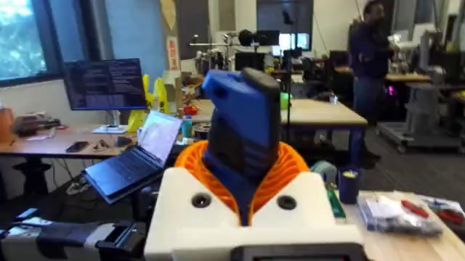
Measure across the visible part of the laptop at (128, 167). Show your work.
Real size ≈ 42.1 cm
Endpoints: (100, 193), (181, 121)
Size in the image = sqrt((181 - 100)^2 + (193 - 121)^2) = 108 px
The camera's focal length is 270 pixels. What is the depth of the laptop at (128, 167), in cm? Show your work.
Distance = focal length * real size / size in the image = 270 * 42.1 / 108 = 105.2 cm
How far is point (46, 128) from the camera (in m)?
2.127
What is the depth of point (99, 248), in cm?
40.9
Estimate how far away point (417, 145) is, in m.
3.527
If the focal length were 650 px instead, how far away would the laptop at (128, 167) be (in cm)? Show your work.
Distance = focal length * real size / size in the image = 650 * 42.1 / 108 = 253.4 cm
